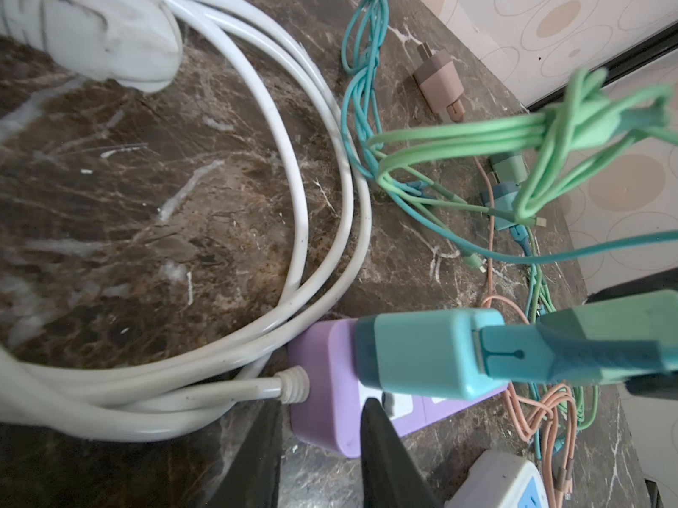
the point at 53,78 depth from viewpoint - 4 inches
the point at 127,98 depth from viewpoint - 4 inches
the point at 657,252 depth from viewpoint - 22 inches
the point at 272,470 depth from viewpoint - 3 inches
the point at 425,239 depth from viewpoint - 9 inches
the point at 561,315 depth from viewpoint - 5 inches
